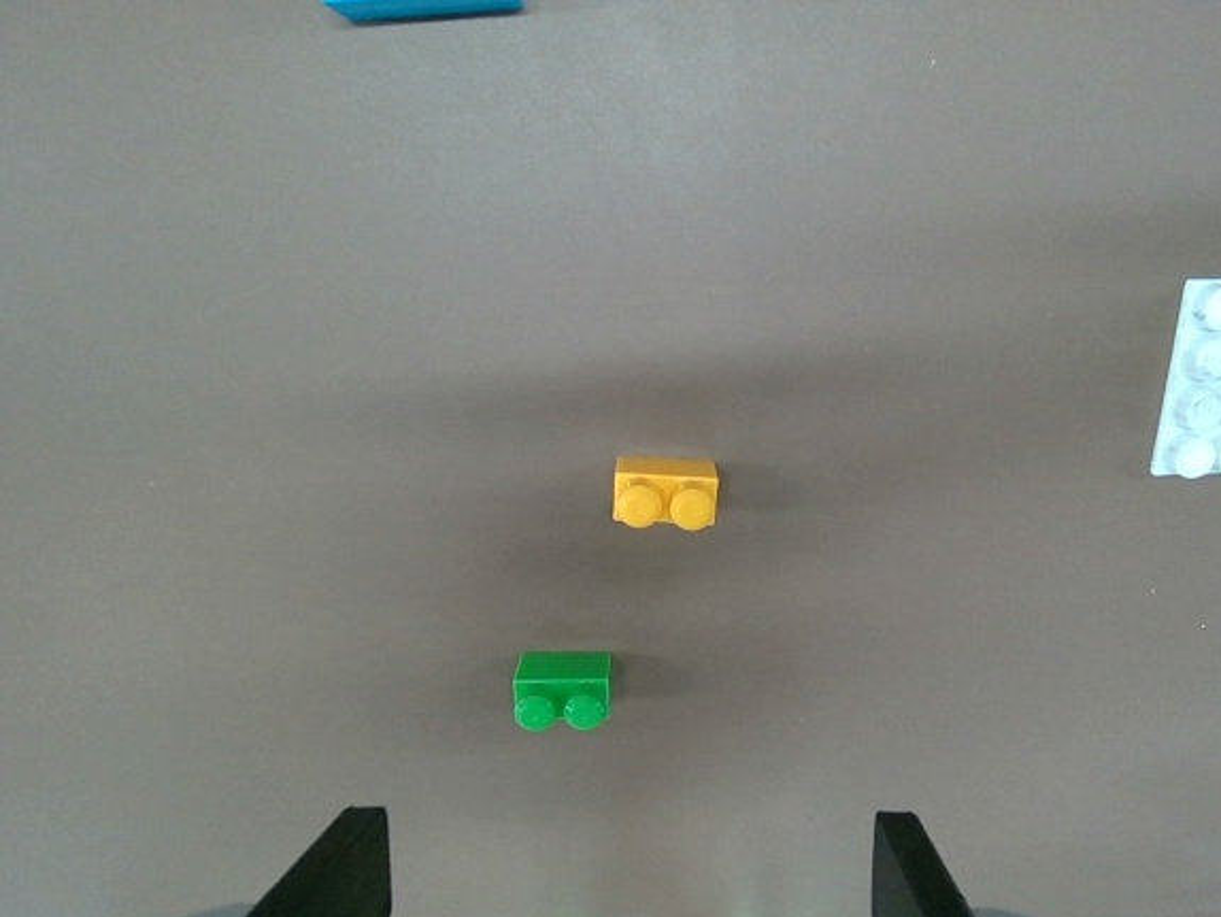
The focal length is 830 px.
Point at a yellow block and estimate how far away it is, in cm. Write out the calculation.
Position in the image: (666, 492)
Opposite edges: (613, 491), (717, 495)
Apparent size = √((717 − 613)² + (495 − 491)²) = 104 px
Real size ≈ 6.2 cm
Depth = focal length × real size / apparent size = 830 × 6.2 / 104 = 49.5 cm
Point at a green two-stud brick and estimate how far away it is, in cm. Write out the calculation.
Position in the image: (564, 690)
Opposite edges: (513, 691), (611, 691)
Apparent size = 611 − 513 = 98 px
Real size ≈ 6.4 cm
Depth = focal length × real size / apparent size = 830 × 6.4 / 98 = 54.2 cm
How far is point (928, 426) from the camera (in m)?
0.534
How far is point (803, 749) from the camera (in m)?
0.616
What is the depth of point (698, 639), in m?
0.579
